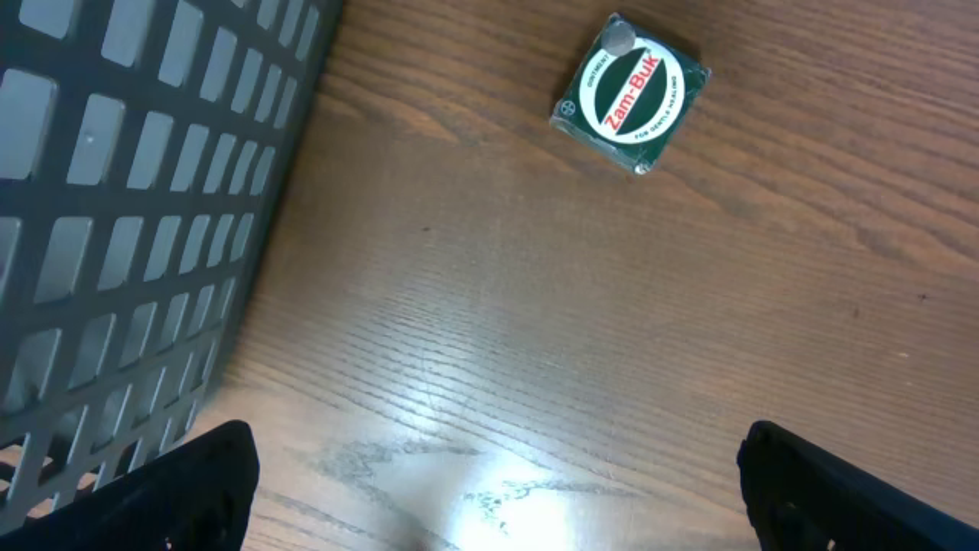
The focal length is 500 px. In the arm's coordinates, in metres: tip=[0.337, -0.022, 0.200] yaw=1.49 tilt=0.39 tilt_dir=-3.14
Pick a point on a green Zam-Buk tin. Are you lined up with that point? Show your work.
Green Zam-Buk tin: at (637, 84)
Where the gripper would land: (503, 309)
Offset right in the image ≈ 0.070 m
Offset up in the image ≈ 0.125 m
Image right, in the arm's axes = (cos(yaw), sin(yaw)) = (cos(1.49), sin(1.49)) = (0.081, 0.997)
Image up, in the arm's axes = (-sin(yaw), cos(yaw)) = (-0.997, 0.081)
Move = offset right × image right + offset up × image up = 0.070 × (0.081, 0.997) + 0.125 × (-0.997, 0.081) = (-0.119, 0.080) m
New position = tip + move = (0.337, -0.022) + (-0.119, 0.080) = (0.218, 0.058) m
Length of the move = √((-0.119)² + 0.080²) = 0.143 m
Lined up (within 0.02 m)? 0.143 ≥ 0.02, so no
